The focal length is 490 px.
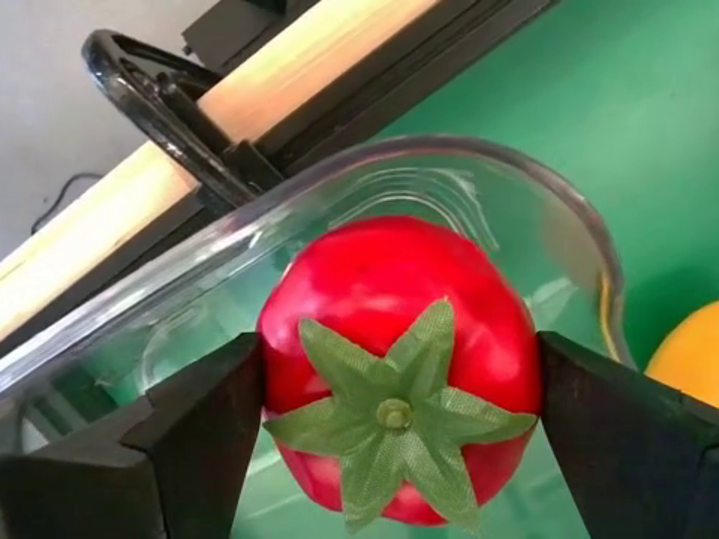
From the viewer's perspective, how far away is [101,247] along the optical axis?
17.2cm

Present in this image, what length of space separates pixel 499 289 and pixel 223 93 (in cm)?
11.3

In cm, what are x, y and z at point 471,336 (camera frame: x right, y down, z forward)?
(2.1, 1.3, 9.1)

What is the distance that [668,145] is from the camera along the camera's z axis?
0.156 meters

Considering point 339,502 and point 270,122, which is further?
point 270,122

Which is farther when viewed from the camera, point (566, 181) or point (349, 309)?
point (566, 181)

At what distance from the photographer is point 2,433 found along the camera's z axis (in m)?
0.183

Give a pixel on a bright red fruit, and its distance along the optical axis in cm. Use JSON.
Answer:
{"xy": [399, 367], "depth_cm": 8.9}

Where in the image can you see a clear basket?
(534, 189)

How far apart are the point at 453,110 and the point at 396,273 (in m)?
0.087

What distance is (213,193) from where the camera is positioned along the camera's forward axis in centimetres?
14.1

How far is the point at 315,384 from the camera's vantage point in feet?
0.310

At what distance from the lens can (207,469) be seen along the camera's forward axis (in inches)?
2.90

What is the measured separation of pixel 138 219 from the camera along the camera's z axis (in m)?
0.168

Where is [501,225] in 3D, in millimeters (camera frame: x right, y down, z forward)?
(48, -15, 166)

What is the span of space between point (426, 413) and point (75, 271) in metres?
0.146

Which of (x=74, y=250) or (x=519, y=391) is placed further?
(x=74, y=250)

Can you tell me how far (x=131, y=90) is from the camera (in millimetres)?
128

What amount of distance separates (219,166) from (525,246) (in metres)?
0.104
